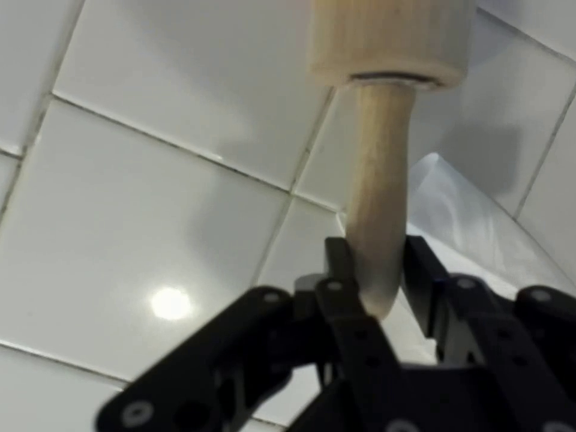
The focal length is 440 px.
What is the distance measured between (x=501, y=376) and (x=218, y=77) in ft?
0.525

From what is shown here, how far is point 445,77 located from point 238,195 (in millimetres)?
101

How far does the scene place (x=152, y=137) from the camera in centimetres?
19.5

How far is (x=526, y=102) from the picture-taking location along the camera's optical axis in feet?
0.701

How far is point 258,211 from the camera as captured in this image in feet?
0.675

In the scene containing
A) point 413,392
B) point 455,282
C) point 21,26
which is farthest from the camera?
point 21,26

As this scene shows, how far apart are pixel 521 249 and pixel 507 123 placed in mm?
62

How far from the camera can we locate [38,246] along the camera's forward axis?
196 millimetres

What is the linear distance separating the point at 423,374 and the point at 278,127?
0.442ft

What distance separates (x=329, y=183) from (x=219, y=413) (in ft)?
0.446

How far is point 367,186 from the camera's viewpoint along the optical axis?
0.542ft

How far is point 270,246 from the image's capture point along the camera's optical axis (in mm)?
209

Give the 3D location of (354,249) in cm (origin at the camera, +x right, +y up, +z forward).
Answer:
(2.4, -1.2, 16.2)

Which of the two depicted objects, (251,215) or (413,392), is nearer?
(413,392)

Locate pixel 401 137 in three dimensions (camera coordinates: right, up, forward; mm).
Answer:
(43, 30, 165)

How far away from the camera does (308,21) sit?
0.195 m

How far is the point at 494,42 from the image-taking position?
0.207 meters

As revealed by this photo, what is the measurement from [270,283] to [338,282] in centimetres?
8.7

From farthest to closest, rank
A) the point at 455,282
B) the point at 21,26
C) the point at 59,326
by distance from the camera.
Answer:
the point at 59,326 > the point at 21,26 > the point at 455,282

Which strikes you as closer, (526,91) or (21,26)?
(21,26)

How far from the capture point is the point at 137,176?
7.73 inches

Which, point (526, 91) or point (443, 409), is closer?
point (443, 409)

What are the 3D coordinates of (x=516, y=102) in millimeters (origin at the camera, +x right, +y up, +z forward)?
(112, 56, 213)
